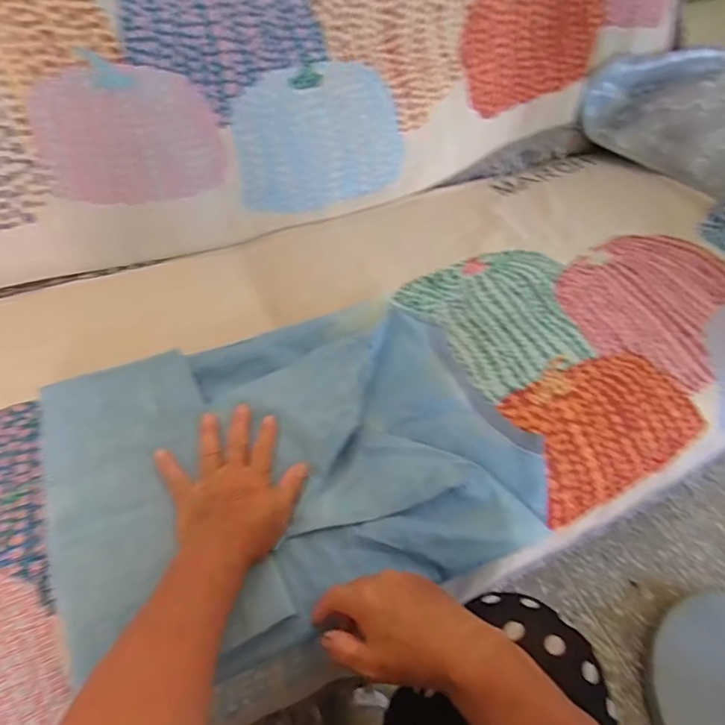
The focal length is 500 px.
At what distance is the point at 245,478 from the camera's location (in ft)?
1.558

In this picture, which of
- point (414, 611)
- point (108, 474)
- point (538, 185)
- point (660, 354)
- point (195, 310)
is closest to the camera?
point (414, 611)

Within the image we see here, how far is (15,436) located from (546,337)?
61.7cm

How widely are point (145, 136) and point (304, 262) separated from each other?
0.271 meters

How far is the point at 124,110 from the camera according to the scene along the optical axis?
0.651 metres

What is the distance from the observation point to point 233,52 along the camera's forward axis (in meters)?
0.692

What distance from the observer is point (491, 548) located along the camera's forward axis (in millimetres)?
487

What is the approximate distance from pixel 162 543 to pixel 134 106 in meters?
0.555

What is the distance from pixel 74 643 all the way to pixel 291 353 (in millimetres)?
328

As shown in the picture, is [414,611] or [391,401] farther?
[391,401]

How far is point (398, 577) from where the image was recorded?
38.8 cm

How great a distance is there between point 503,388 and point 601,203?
50.2 cm

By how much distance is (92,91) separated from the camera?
24.81 inches

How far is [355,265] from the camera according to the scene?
0.736 meters

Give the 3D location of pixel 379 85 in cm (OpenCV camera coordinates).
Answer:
(2.7, -43.9, 78.6)

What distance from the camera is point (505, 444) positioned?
53.5 cm

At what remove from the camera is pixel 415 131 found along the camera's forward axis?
0.829 metres

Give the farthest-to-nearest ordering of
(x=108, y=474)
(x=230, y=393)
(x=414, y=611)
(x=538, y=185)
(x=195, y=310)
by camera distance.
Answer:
(x=538, y=185)
(x=195, y=310)
(x=230, y=393)
(x=108, y=474)
(x=414, y=611)

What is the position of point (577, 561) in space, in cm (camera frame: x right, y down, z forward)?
(38.7, 35.7, 89.2)

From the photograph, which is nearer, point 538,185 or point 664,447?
point 664,447

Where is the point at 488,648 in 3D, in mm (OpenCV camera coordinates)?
(88, 200, 347)

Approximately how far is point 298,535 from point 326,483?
0.057 meters
